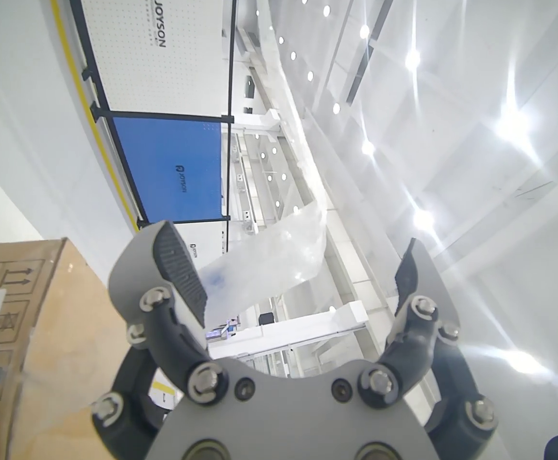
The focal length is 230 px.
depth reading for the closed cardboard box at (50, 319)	18cm
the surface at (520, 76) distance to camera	279cm
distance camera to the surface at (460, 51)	345cm
